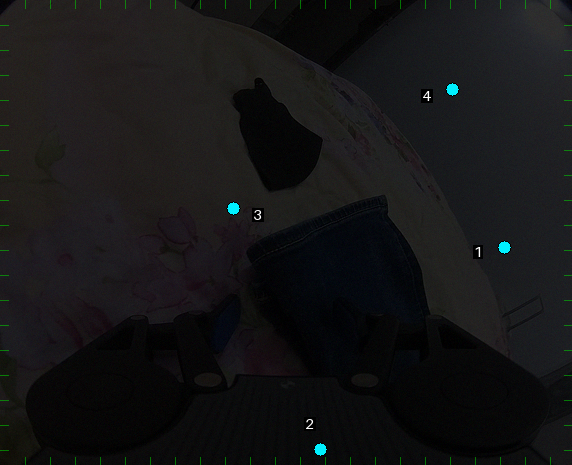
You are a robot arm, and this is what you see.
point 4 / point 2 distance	2.234 meters.
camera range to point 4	1.485 meters.
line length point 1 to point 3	2.142 meters.
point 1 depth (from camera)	1.515 meters.
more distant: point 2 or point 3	Point 3.
